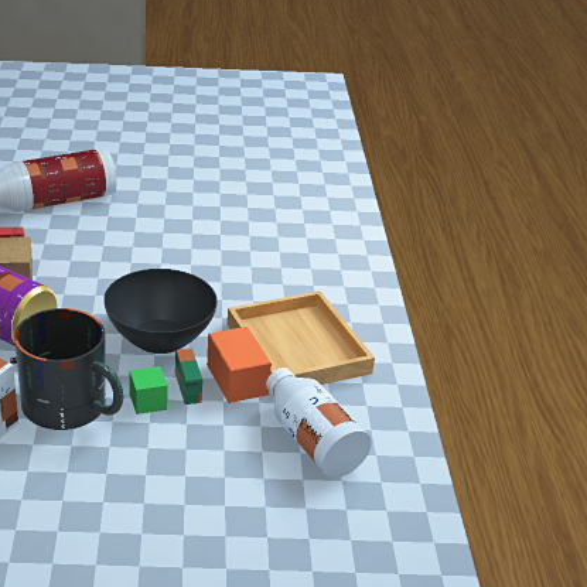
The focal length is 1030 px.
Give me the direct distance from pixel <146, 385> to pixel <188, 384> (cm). 4.5
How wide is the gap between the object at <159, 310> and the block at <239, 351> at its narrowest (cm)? 1.1
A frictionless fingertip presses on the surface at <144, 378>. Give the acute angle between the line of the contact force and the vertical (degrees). 0
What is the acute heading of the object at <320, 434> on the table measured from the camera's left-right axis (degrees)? 58
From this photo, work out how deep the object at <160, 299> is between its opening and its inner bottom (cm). 5.0
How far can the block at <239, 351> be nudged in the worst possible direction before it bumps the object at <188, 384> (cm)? 2.0
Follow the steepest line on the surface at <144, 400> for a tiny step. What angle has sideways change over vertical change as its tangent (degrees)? 0
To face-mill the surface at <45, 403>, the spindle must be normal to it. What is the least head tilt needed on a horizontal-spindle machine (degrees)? 1
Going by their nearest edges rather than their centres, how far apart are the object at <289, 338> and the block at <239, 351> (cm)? 0.5
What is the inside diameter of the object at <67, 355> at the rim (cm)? 8.4
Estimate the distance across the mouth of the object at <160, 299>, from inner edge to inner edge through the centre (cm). 12.2
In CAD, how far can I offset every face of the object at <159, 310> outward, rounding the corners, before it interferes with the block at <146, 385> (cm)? 3.5
